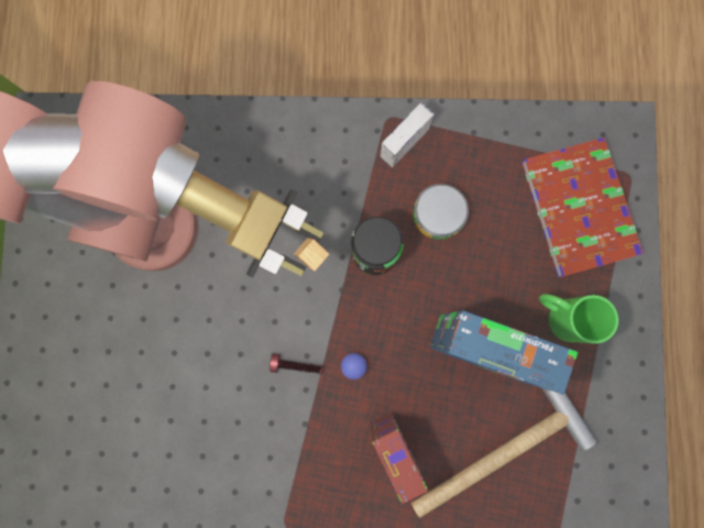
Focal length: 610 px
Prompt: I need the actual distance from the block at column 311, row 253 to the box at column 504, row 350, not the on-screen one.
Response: The direct distance between the block at column 311, row 253 and the box at column 504, row 350 works out to 0.268 m.

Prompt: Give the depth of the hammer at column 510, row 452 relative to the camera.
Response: In this image, the depth of the hammer at column 510, row 452 is roughly 0.922 m.

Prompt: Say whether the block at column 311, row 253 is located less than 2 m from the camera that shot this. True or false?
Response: true

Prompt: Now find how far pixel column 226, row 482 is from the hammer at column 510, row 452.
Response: Measured in 3D, the distance from the hammer at column 510, row 452 to pixel column 226, row 482 is 0.443 m.

